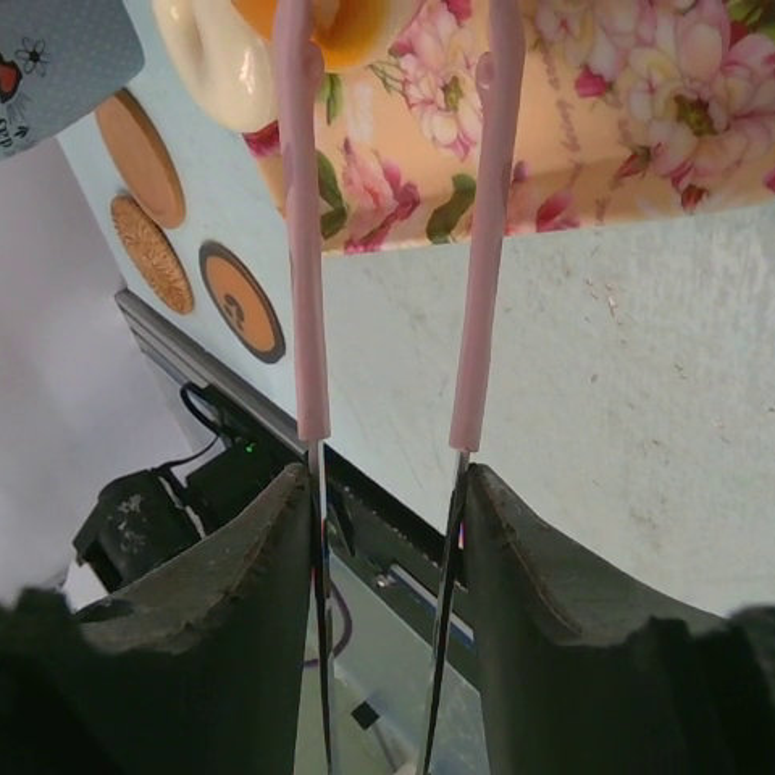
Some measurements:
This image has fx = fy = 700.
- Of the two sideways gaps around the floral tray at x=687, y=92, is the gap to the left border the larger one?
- yes
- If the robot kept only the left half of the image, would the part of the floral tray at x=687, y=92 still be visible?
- no
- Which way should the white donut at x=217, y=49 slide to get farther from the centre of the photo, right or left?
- left
